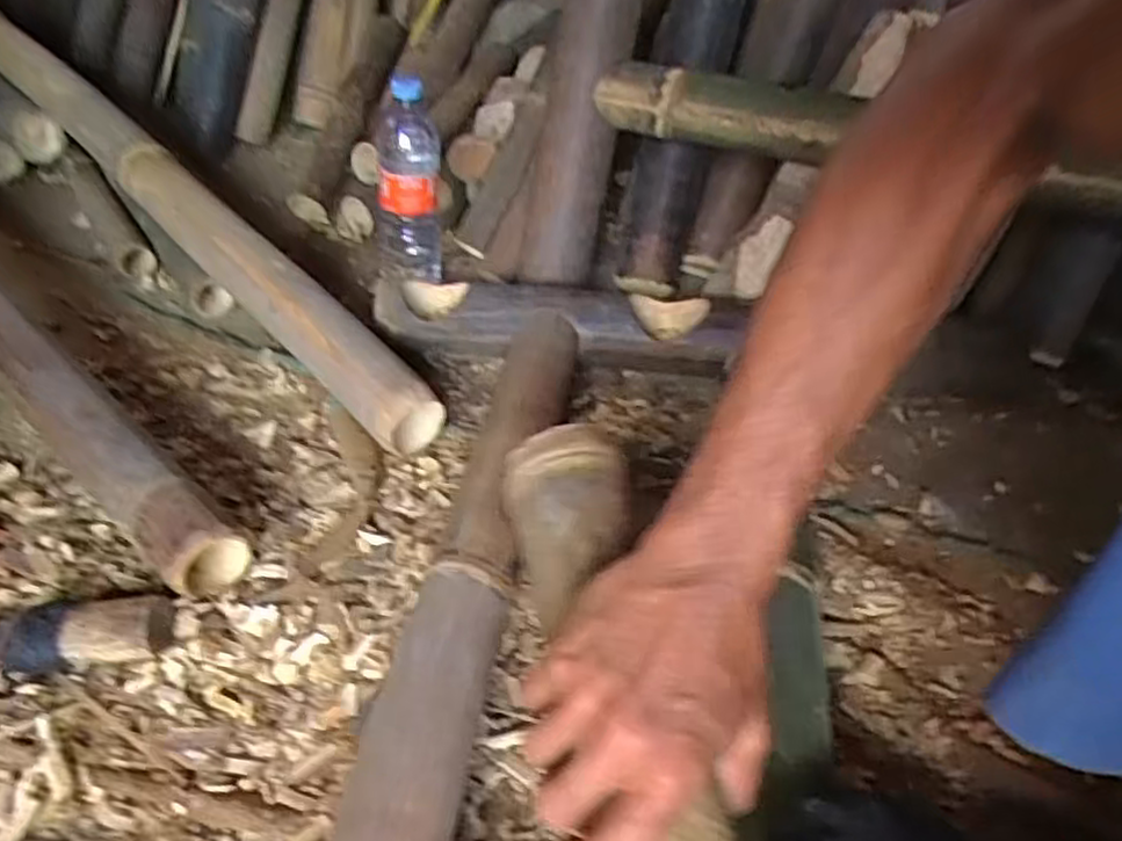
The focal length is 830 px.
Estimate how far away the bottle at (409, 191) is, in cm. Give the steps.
Edges: (407, 74), (410, 279)
True size ≈ 23.8 cm
Apparent size = √((410 - 407)² + (279 - 74)²) = 205 px
Distance = focal length · true size / apparent size = 830 · 23.8 / 205 = 96.4 cm
